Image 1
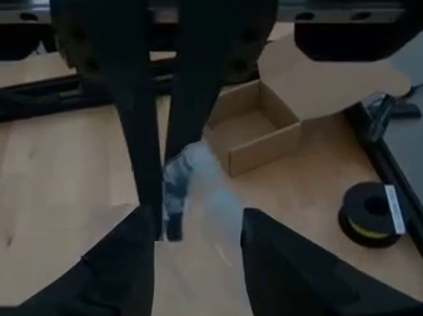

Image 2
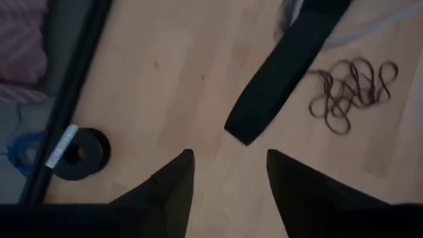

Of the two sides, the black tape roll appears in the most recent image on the left.
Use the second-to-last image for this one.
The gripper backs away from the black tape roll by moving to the left.
